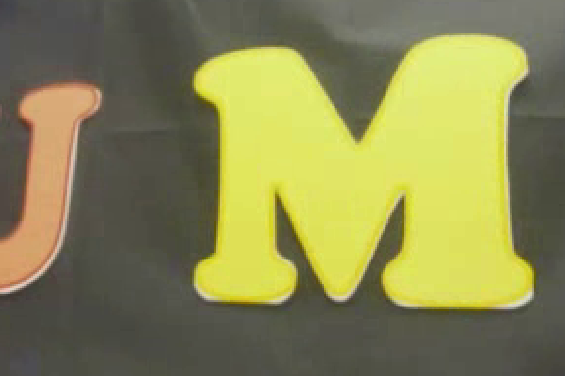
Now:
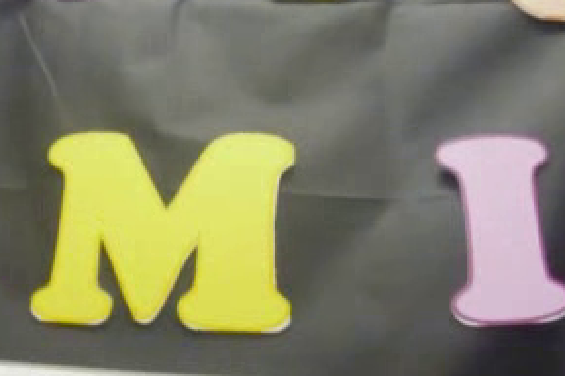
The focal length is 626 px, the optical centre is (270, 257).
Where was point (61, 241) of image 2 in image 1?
[225, 195]
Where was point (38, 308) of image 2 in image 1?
[204, 283]
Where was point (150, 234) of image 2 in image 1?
[339, 178]
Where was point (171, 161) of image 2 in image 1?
[358, 79]
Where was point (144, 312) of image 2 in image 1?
[339, 285]
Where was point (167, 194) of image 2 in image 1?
[357, 124]
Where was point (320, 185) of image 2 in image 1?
[563, 102]
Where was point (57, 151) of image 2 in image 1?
[206, 78]
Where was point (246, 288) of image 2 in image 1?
[473, 249]
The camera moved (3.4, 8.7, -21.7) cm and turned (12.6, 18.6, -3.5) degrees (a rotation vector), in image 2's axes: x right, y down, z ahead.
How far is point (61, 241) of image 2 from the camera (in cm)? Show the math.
Match in image 1: (225, 195)
Lens distortion: too large to triangulate
Depth ~ 84.1 cm
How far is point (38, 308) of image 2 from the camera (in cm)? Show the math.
Match in image 1: (204, 283)
Lens distortion: too large to triangulate
Depth ~ 82.4 cm
